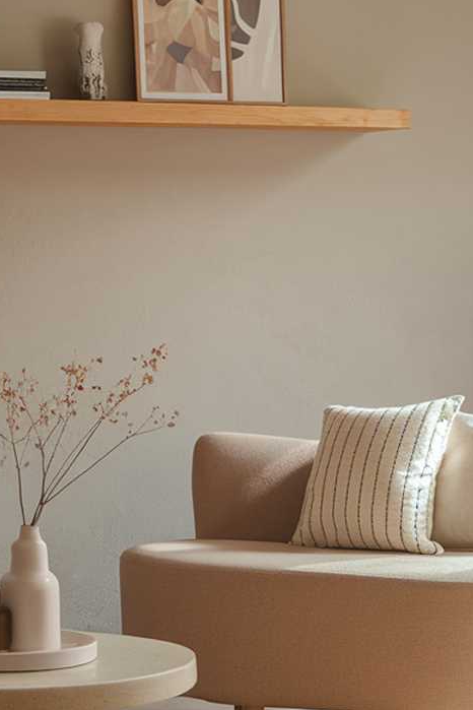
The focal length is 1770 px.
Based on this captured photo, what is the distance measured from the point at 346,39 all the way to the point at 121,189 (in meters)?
0.83

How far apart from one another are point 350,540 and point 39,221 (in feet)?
4.20

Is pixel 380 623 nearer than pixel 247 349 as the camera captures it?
Yes

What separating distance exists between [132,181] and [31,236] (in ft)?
1.10

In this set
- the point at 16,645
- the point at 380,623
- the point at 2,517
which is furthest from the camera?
the point at 2,517

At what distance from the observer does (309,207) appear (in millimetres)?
5159

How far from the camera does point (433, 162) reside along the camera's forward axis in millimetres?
5292

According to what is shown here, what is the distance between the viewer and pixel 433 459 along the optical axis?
4.33m

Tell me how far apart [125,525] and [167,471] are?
0.19 metres

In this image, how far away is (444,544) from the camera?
4.33 metres

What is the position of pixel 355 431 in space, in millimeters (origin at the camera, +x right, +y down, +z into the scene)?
(297, 190, 4423)

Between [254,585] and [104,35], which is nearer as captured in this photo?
[254,585]

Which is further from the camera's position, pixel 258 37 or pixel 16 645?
pixel 258 37

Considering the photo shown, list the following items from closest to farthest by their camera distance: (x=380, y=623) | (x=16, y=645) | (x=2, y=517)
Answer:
(x=16, y=645), (x=380, y=623), (x=2, y=517)

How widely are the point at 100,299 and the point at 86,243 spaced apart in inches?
6.3

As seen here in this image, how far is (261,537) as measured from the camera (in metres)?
4.58

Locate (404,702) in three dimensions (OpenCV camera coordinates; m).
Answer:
(0.37, 0.77, 3.93)

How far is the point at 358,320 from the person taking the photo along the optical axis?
521cm

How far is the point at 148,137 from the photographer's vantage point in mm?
4972

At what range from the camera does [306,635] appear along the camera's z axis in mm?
3991

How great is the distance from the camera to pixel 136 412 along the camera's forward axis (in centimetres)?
495

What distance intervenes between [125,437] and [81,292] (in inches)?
16.7

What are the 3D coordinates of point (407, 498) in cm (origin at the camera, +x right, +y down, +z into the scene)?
(41, 34, 427)
